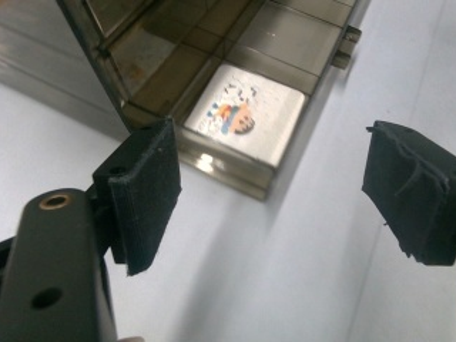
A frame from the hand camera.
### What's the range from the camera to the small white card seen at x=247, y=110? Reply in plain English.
Along the camera's viewing axis, the small white card seen at x=247, y=110 is 0.187m out.

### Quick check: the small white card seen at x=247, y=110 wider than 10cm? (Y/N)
N

